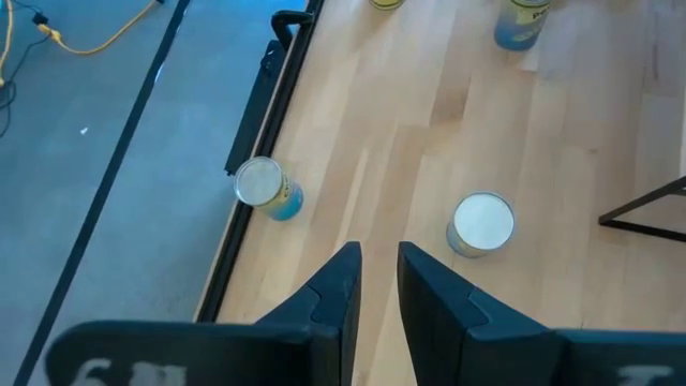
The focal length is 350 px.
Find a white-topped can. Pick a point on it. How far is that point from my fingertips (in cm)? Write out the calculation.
Where the fingertips would meet: at (378, 257), depth ≈ 11.0 cm
White-topped can: at (479, 231), depth ≈ 39.6 cm
Ahead = object depth - fingertip depth = 39.6 - 11.0 = 28.6 cm
Right of the fingertips ≈ 14.3 cm
Down from the fingertips ≈ 2.0 cm
Straight-line distance = √(ahead² + right² + down²) = √(28.6² + 14.3² + 2.0²) = 32.0 cm
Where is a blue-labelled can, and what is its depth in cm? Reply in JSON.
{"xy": [268, 191], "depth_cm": 45.5}
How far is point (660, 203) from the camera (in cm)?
45.1
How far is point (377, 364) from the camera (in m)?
0.461
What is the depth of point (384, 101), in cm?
56.9
